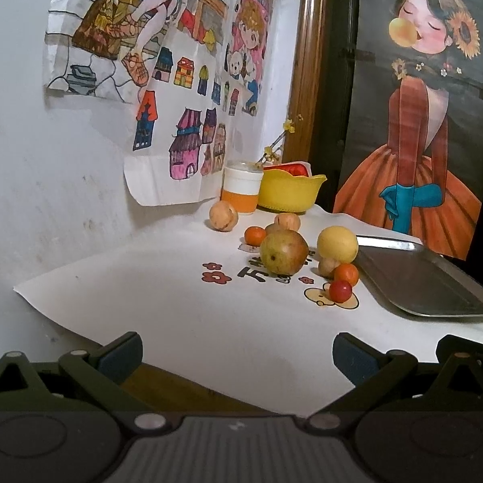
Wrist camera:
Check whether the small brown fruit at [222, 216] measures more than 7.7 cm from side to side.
No.

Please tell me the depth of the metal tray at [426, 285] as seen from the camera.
Approximately 37.1 cm.

